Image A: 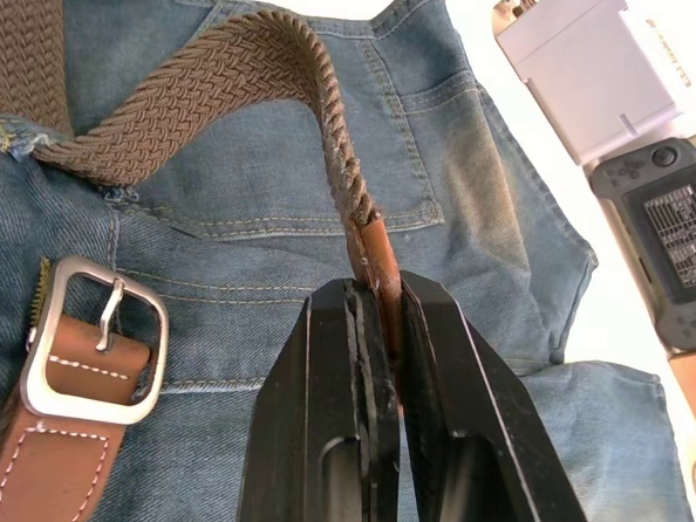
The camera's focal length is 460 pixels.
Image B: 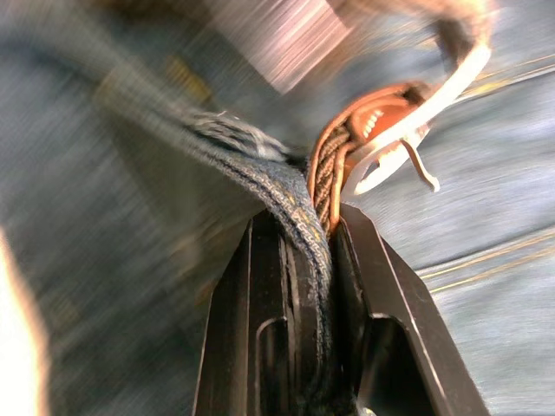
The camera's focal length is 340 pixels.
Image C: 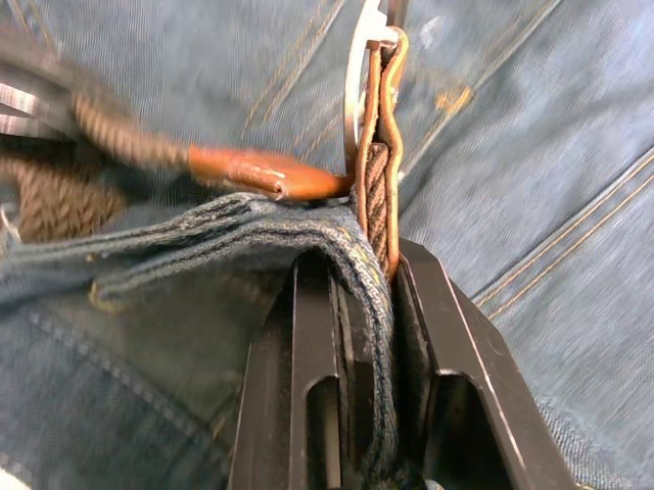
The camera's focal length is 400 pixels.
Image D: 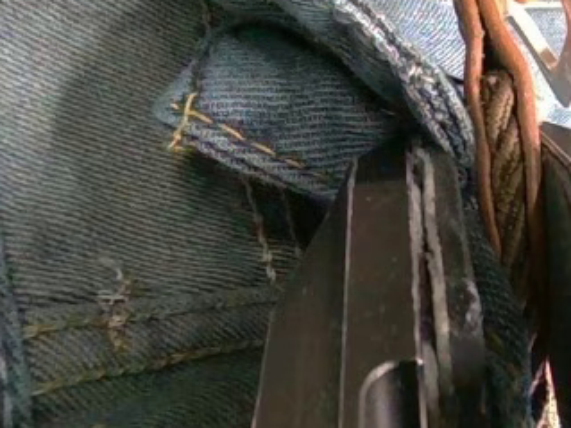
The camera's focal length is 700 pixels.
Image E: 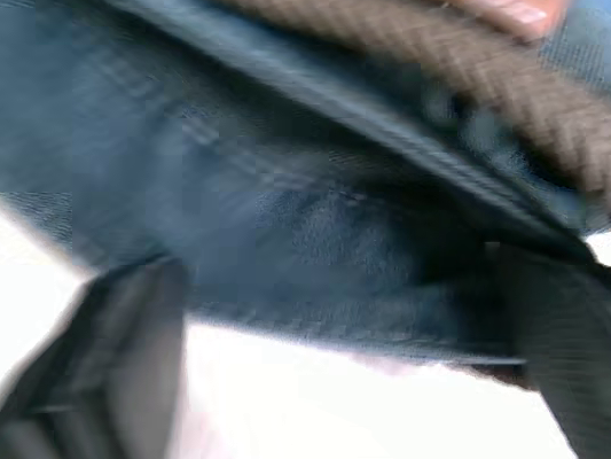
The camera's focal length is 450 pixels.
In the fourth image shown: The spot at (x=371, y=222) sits 7.2 cm from the camera.
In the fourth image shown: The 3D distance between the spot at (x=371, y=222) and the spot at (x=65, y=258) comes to 4.4 cm.
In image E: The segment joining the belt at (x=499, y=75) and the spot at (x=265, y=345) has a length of 7.9 cm.
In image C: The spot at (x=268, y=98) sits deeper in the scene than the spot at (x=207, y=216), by 10.6 cm.
